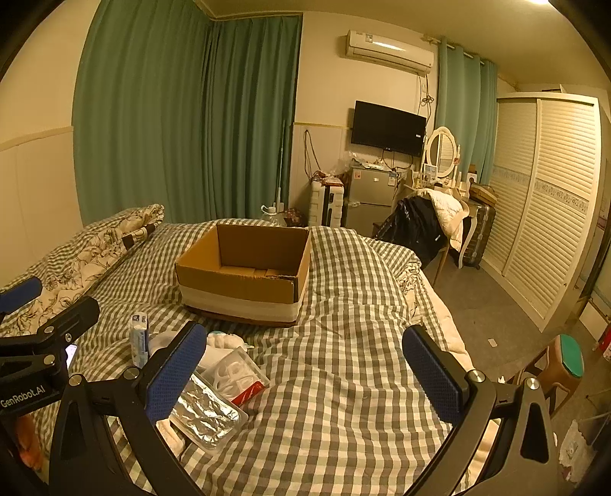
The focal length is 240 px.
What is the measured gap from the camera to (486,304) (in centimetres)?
153.2

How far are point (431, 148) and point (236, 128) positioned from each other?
1934mm

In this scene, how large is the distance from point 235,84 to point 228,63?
10.54 inches

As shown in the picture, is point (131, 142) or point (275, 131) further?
point (275, 131)

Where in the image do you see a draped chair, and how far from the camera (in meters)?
[423,225], 1.171 meters

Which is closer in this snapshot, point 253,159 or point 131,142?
point 131,142

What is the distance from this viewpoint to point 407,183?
80.75 inches

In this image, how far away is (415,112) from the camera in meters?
1.82

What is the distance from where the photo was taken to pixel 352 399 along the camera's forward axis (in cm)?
23.1

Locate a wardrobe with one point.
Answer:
[545,198]

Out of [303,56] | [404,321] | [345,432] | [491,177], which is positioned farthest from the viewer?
[491,177]

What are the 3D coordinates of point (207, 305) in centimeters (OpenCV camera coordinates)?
(-16.9, 8.6, 37.8)

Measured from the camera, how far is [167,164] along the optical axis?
1.47m

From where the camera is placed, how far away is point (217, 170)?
7.193 feet

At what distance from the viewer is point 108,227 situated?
58.2 cm

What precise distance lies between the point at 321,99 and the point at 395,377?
2284 mm

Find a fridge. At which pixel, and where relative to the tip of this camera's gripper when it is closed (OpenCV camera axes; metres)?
(368,202), offset (0.527, -0.488, 1.776)

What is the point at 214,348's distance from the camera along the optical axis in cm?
28.9

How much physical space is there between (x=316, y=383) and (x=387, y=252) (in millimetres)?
520

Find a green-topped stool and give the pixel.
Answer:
(564, 362)

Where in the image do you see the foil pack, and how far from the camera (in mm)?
[206,417], 185 mm

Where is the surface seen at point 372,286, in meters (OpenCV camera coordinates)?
(0.136, 0.062, 0.461)
